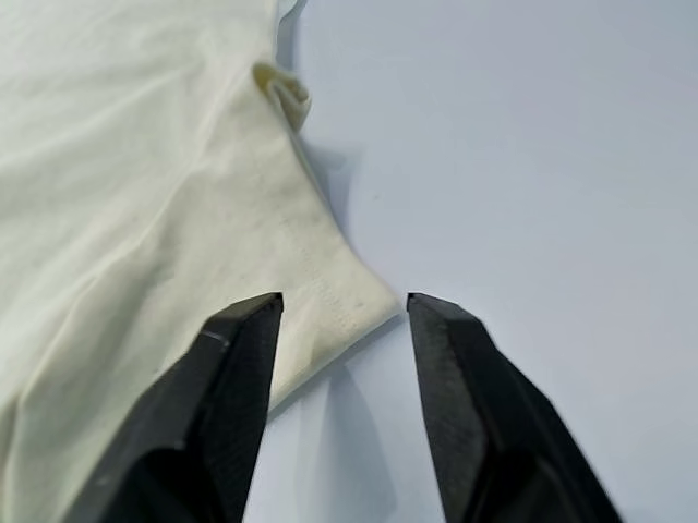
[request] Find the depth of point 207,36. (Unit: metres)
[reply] 0.200 m
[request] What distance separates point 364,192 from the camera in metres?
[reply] 0.141 m
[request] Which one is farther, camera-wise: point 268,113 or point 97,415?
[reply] point 268,113
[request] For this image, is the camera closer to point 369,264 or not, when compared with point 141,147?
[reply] yes
